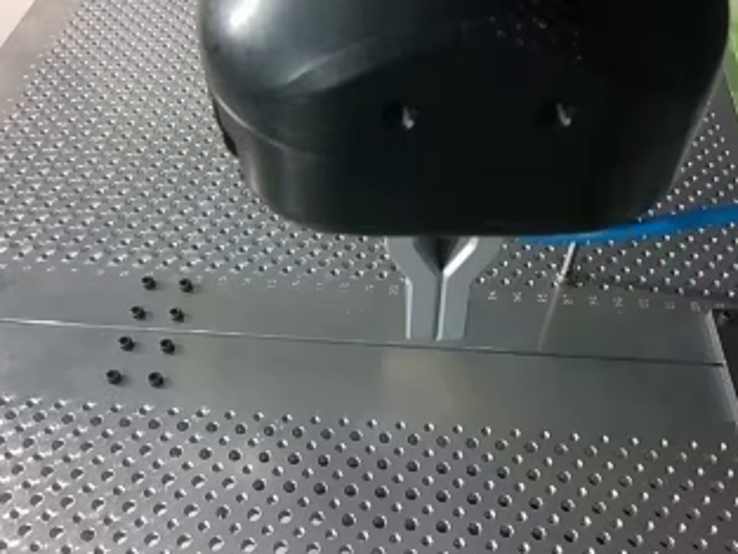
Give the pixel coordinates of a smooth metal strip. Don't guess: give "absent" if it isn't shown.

286,357

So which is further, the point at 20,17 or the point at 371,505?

point at 20,17

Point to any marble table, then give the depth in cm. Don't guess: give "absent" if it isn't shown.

absent

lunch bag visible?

nope

